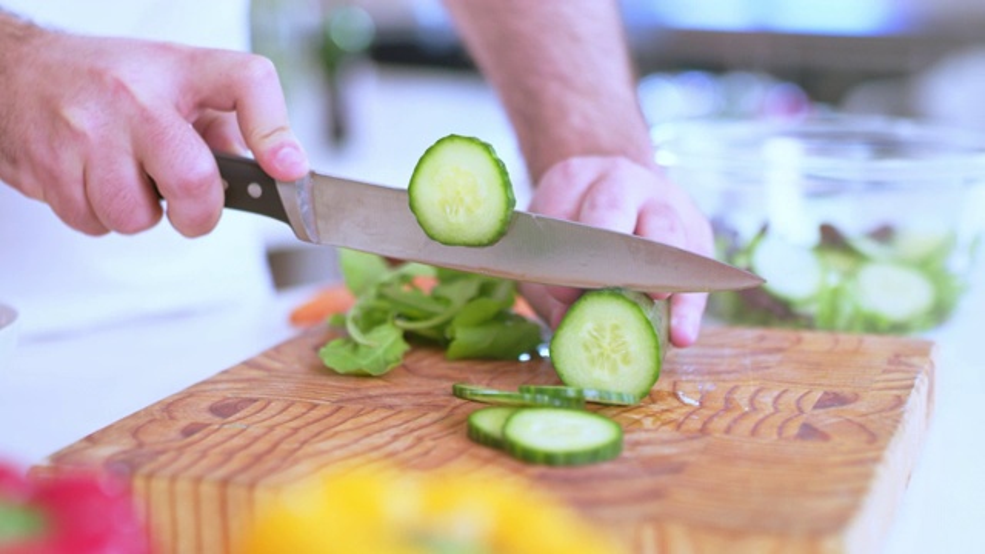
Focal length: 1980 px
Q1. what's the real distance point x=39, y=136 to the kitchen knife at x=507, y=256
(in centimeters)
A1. 21.5

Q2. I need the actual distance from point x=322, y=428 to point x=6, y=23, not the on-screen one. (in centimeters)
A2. 25.2

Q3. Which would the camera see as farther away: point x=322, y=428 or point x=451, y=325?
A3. point x=451, y=325

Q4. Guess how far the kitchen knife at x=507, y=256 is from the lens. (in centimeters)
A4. 87.0

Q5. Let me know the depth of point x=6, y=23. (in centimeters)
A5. 90.3

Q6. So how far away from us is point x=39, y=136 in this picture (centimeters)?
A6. 88.2

